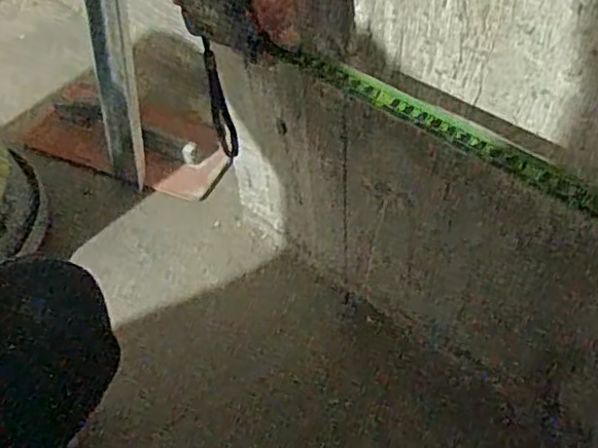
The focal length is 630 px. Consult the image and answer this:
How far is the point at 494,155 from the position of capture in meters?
0.35

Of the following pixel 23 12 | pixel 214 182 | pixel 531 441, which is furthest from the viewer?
pixel 23 12

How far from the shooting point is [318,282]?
738mm

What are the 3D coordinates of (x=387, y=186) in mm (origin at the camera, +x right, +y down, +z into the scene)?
(78, -33, 555)

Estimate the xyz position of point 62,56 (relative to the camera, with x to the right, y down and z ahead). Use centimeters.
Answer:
(-41.4, -29.4, 109.0)

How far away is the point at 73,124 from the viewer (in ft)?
3.08

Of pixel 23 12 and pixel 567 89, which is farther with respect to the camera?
pixel 23 12

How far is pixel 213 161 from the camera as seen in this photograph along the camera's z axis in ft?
2.89

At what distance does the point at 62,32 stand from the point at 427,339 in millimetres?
861

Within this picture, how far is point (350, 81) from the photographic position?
0.39m

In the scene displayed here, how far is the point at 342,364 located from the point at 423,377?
8.9cm

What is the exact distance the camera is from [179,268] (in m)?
0.79

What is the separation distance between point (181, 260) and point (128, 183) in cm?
15.3

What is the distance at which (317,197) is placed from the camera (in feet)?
2.12

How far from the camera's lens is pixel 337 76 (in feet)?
1.31

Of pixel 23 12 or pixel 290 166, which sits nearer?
pixel 290 166

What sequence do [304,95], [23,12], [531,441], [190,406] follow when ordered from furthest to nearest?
[23,12]
[190,406]
[531,441]
[304,95]

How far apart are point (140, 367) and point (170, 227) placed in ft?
0.67

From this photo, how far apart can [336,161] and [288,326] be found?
237mm

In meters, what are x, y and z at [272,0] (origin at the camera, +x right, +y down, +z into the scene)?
(-0.017, -0.139, 0.388)

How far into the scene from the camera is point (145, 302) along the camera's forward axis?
2.488 feet

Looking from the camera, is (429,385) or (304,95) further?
(429,385)

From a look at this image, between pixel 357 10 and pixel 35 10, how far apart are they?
94.4 cm
